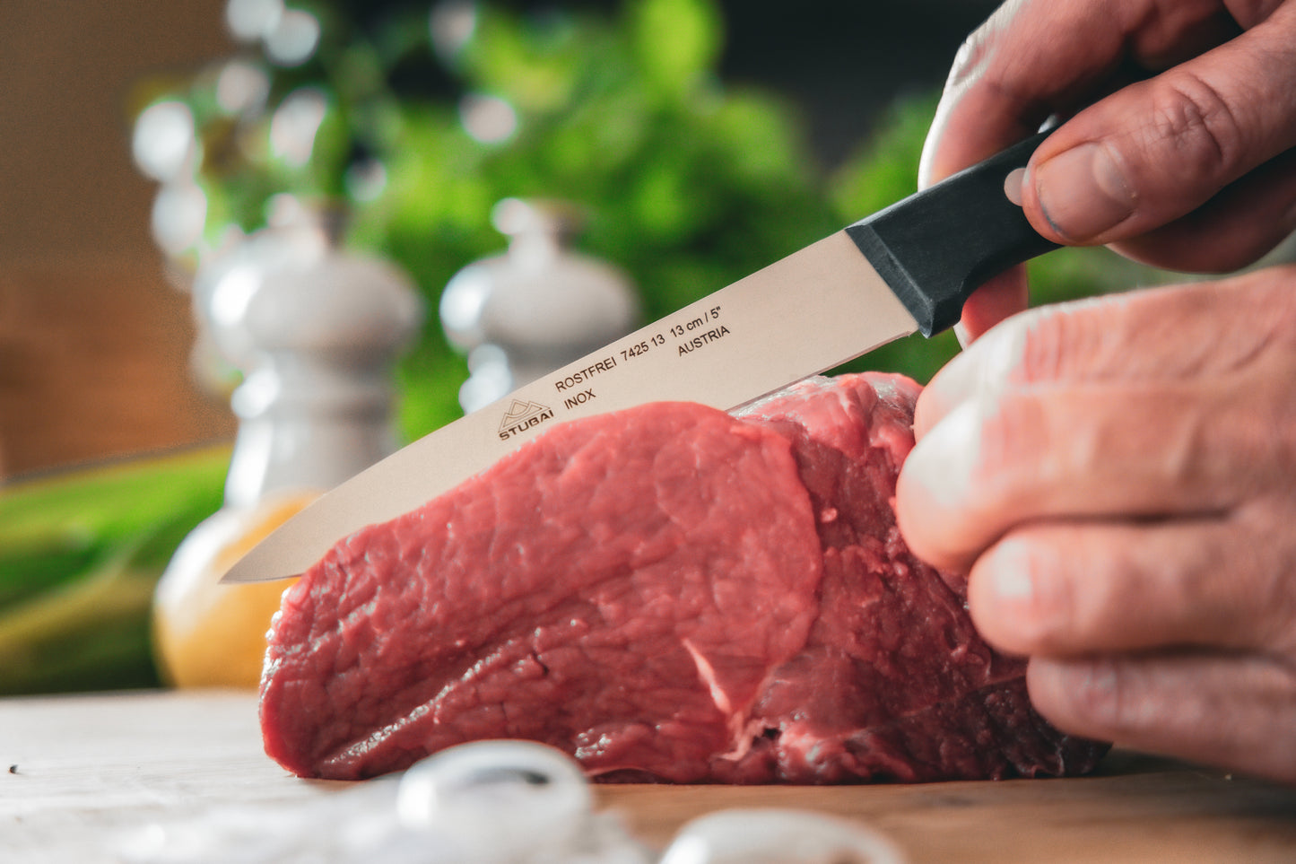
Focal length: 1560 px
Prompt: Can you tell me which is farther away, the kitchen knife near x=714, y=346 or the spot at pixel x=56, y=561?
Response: the spot at pixel x=56, y=561

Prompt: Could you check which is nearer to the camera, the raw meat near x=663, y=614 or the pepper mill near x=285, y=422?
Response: the raw meat

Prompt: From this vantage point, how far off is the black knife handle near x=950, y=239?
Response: approximately 27.1 centimetres

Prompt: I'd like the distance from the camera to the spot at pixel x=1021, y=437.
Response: approximately 22.1 centimetres

